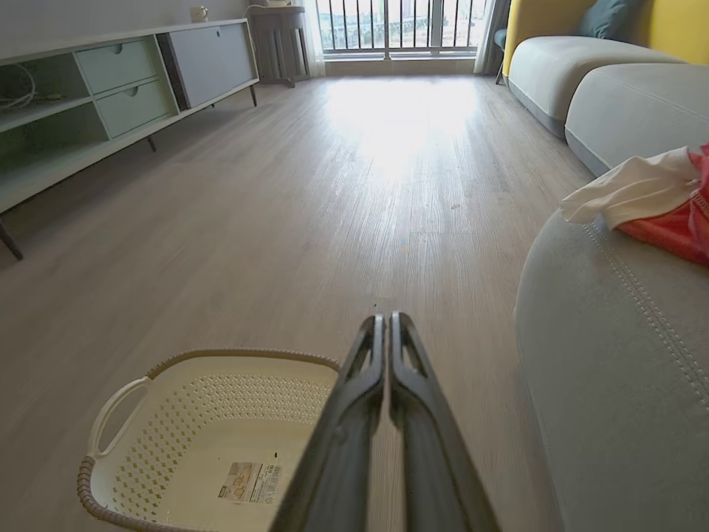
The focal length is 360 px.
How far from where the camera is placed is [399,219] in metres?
1.139

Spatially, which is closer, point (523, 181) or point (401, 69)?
point (523, 181)

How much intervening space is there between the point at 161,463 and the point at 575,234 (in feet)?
2.058

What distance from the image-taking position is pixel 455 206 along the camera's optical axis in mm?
1173

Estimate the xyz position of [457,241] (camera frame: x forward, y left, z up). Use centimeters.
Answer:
(100.3, -29.0, 6.7)

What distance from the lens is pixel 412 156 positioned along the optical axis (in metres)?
1.573

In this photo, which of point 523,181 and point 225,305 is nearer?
point 225,305

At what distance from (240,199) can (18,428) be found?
0.890 meters

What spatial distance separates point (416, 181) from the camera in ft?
4.455

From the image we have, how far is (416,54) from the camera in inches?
132.06

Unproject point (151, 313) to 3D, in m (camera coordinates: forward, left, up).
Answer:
(0.874, 0.465, -0.110)

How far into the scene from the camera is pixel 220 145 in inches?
74.45

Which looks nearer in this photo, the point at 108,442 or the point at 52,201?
the point at 108,442

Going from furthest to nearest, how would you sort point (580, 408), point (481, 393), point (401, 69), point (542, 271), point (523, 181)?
1. point (401, 69)
2. point (523, 181)
3. point (481, 393)
4. point (542, 271)
5. point (580, 408)

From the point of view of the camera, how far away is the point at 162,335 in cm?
81.2

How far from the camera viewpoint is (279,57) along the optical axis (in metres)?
2.982

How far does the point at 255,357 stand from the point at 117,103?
1.390 meters

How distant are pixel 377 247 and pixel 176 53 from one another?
4.498 feet

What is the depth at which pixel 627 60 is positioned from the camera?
1.342m

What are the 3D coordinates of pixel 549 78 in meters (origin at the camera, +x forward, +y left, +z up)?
(1.591, -0.898, 0.863)

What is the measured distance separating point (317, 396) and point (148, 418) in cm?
23.0

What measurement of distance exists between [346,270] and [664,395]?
744mm

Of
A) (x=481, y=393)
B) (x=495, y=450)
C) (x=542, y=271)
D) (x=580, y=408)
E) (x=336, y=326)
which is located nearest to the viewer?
(x=580, y=408)
